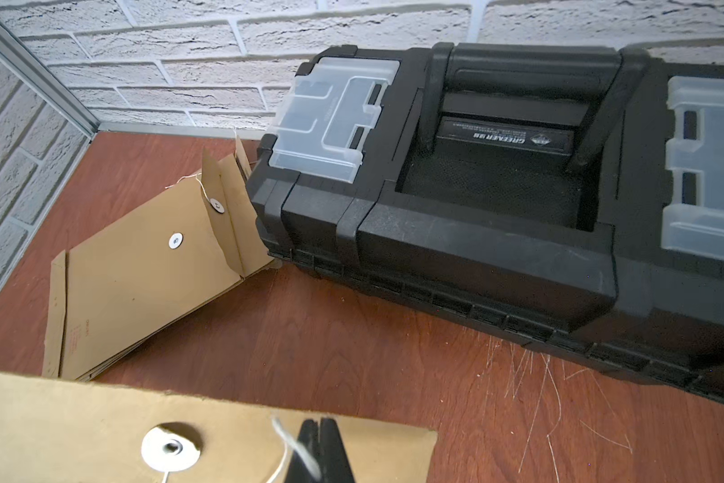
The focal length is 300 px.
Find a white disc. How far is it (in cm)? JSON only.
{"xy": [171, 454], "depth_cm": 12.4}
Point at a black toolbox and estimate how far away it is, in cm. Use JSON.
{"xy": [492, 219], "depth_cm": 20.4}
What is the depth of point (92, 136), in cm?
68.1
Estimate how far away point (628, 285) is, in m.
0.175
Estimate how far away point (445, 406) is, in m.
0.325
